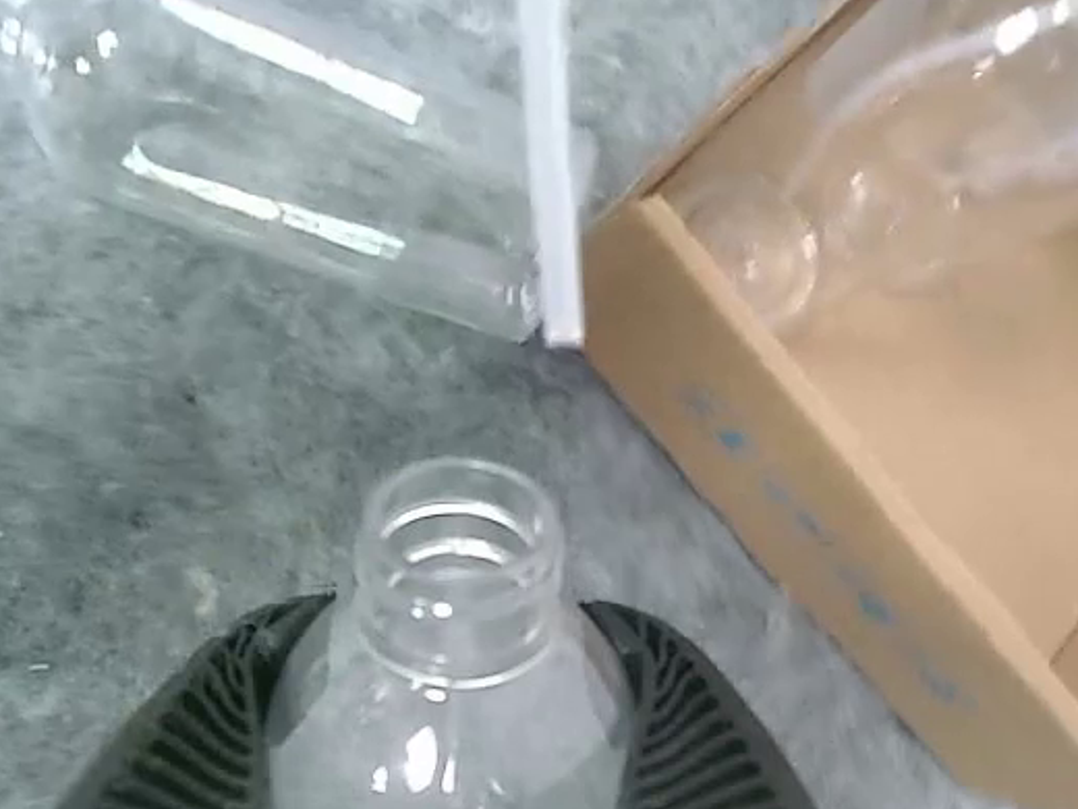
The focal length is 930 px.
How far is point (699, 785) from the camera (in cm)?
9.6
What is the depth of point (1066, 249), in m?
0.249
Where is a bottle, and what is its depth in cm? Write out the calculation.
Pixel: (450, 729)
Edges: (270, 713), (629, 713)
Apparent size = 629 - 270 = 359 px
Physical size ~ 4.2 cm
Distance from the camera = focal length * physical size / apparent size = 930 * 4.2 / 359 = 10.9 cm
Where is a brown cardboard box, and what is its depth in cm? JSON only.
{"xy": [929, 465], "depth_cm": 22.8}
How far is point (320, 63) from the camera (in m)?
0.198
